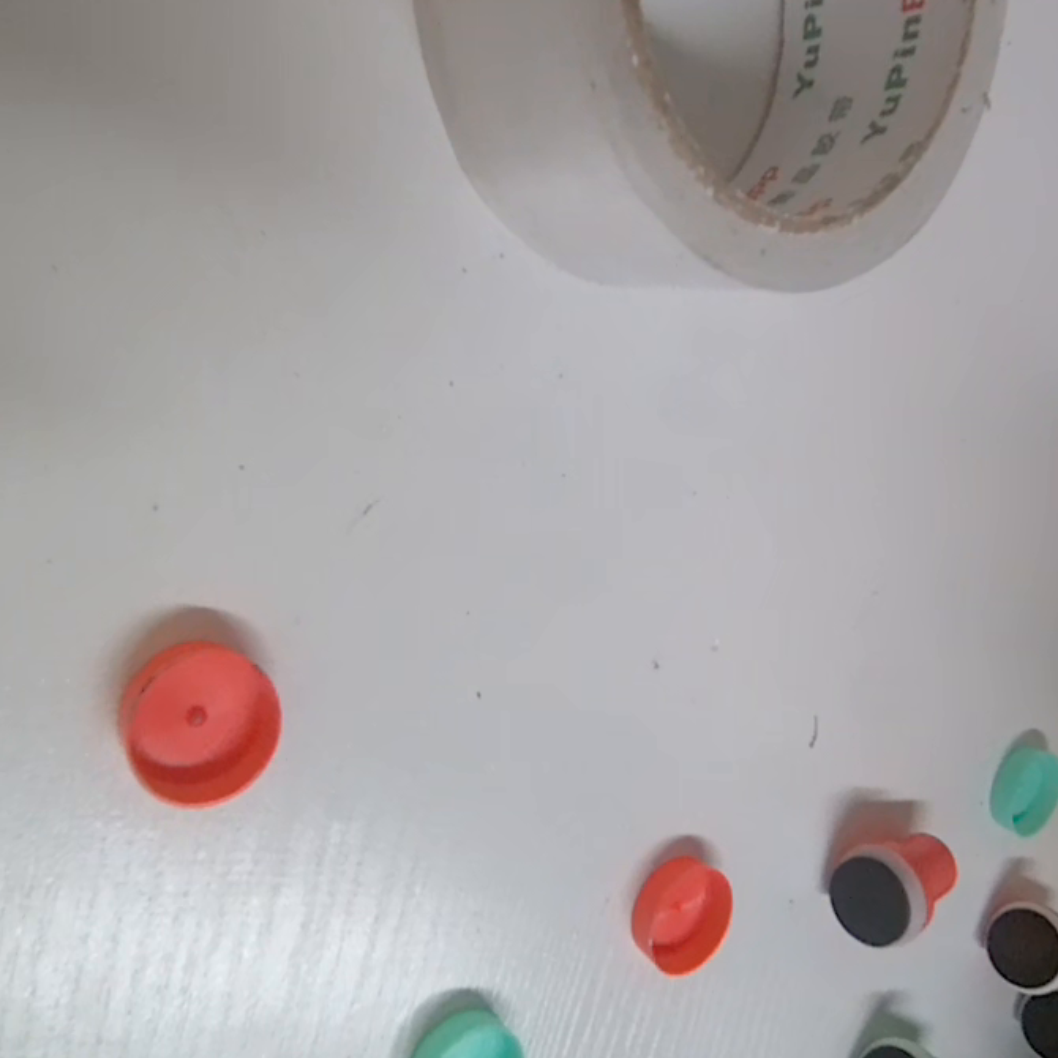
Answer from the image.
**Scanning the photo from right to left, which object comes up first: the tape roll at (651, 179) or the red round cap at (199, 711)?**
the tape roll

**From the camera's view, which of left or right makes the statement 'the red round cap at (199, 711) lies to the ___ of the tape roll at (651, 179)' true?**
left

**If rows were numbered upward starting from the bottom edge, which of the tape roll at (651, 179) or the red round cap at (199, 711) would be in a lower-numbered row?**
the red round cap

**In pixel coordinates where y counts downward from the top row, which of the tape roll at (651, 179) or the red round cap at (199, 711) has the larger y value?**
the red round cap

